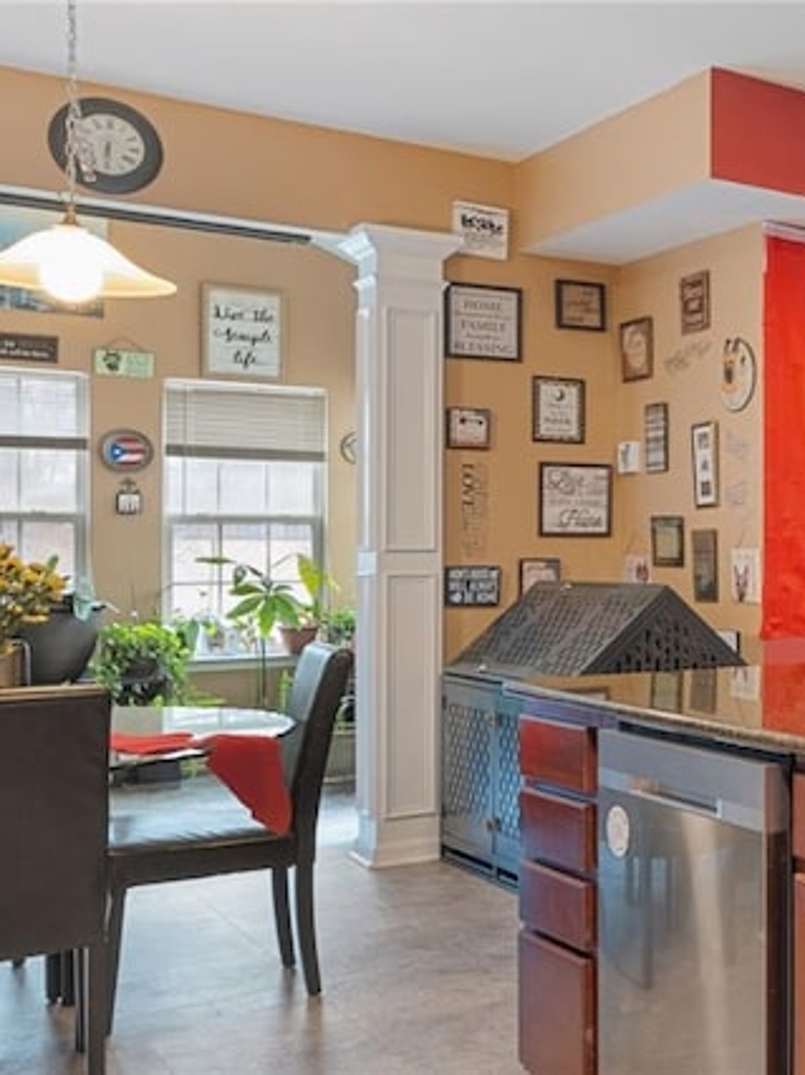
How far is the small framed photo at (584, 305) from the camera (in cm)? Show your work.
Opposite edges: (554, 305), (607, 305)
Actual span: about 22.4 cm
Apparent span = 607 - 554 = 53 px
Focal length: about 1120 px
Depth = focal length * actual span / apparent span = 1120 * 22.4 / 53 = 473.4 cm
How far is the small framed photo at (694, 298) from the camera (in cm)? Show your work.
Opposite edges: (694, 272), (696, 333)
Actual span: about 24.0 cm
Apparent span = sqrt((696 - 694)^2 + (333 - 272)^2) = 61 px
Depth = focal length * actual span / apparent span = 1120 * 24.0 / 61 = 440.7 cm
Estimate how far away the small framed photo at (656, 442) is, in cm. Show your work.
Opposite edges: (656, 402), (656, 473)
Actual span: about 29.4 cm
Apparent span = 473 - 402 = 71 px
Depth = focal length * actual span / apparent span = 1120 * 29.4 / 71 = 463.8 cm
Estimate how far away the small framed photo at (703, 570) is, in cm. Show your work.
Opposite edges: (704, 528), (706, 603)
Actual span: about 29.1 cm
Apparent span = sqrt((706 - 704)^2 + (603 - 528)^2) = 75 px
Depth = focal length * actual span / apparent span = 1120 * 29.1 / 75 = 434.6 cm
